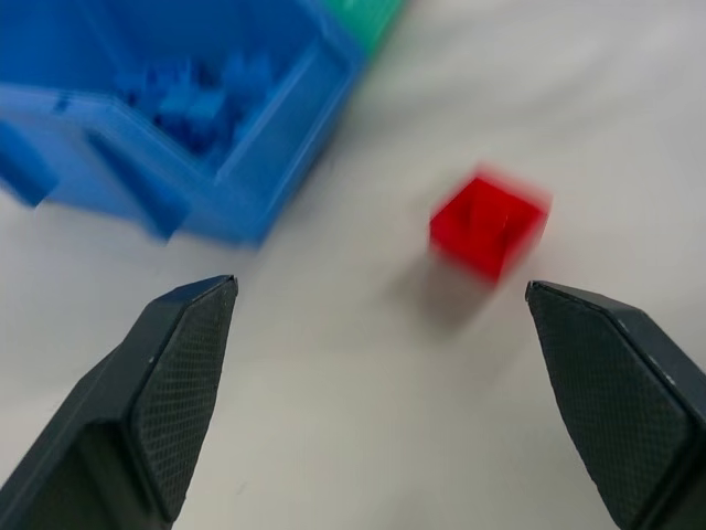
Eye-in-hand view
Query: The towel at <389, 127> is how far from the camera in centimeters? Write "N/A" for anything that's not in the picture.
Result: N/A
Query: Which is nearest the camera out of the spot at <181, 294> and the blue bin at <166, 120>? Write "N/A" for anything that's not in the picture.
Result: The spot at <181, 294>, by the look of it.
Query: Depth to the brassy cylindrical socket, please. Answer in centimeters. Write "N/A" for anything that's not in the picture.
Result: N/A
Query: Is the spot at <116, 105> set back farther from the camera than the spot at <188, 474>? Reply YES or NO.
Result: YES
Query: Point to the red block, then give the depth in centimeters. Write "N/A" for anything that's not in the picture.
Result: <490, 225>, 16.2 centimeters
